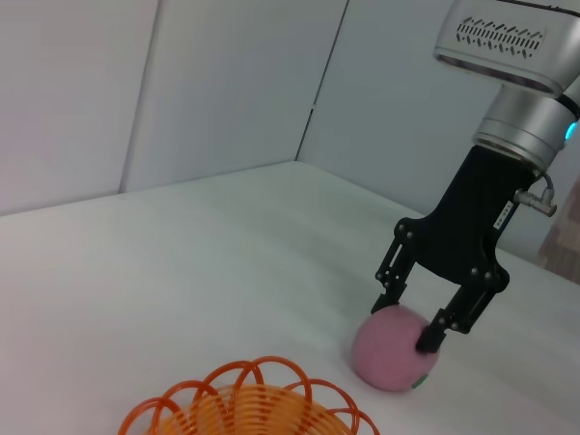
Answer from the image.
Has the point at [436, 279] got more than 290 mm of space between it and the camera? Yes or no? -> Yes.
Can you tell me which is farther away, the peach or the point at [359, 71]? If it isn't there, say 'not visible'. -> For the peach versus the point at [359, 71], the deeper object is the point at [359, 71].
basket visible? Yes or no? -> Yes.
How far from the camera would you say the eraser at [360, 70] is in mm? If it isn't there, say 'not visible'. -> not visible
